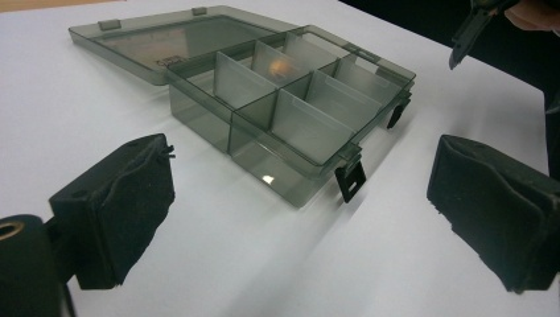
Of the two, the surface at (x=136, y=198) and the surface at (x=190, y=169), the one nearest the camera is the surface at (x=136, y=198).
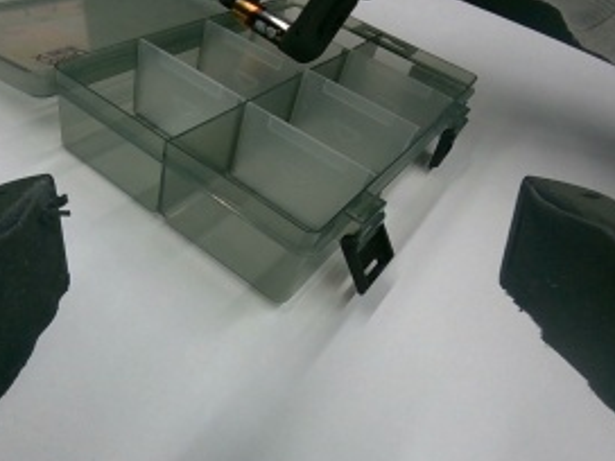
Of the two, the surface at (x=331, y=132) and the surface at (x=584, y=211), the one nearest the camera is the surface at (x=584, y=211).
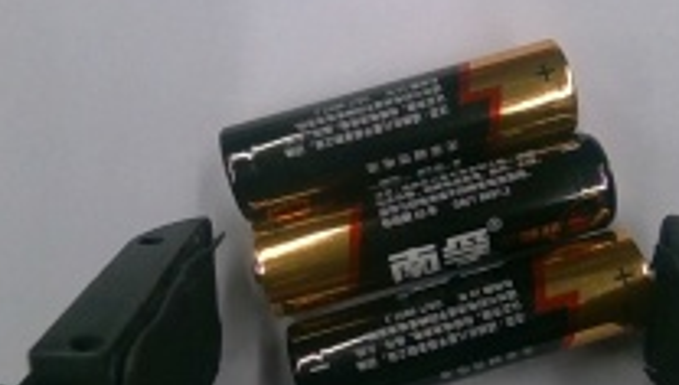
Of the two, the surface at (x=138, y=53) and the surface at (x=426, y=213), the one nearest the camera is the surface at (x=426, y=213).
